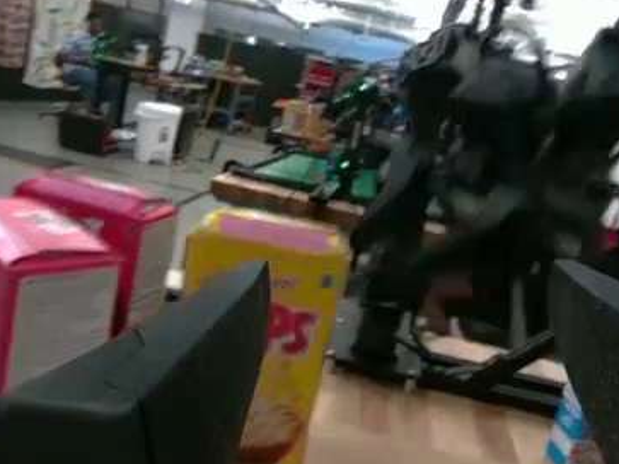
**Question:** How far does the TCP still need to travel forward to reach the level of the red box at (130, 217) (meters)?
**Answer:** Close to 0.155 m.

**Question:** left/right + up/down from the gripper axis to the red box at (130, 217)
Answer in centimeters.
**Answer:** You'd move 12.8 cm to the left and 5.0 cm down.

